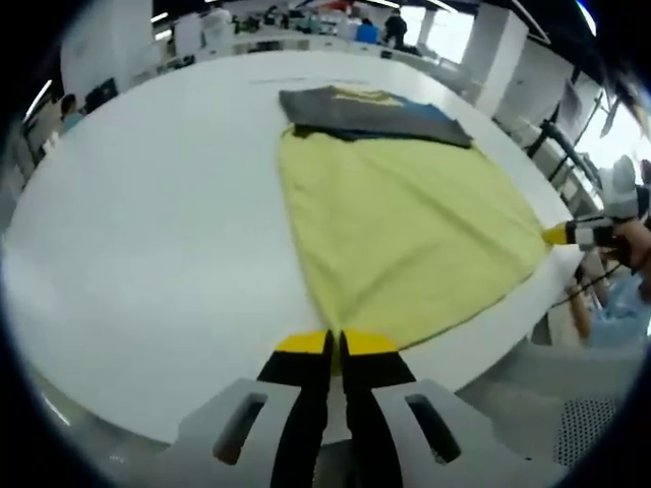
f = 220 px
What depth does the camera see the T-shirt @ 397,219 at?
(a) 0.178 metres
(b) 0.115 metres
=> a
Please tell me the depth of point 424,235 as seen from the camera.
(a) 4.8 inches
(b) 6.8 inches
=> b
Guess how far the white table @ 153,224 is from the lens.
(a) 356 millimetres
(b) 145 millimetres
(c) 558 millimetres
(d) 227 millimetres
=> b
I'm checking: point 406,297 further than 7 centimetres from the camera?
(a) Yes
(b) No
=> a
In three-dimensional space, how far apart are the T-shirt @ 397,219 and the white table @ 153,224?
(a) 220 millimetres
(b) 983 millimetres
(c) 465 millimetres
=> a
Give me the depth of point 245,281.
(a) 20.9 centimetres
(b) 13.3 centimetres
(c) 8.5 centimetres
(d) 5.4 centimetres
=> b
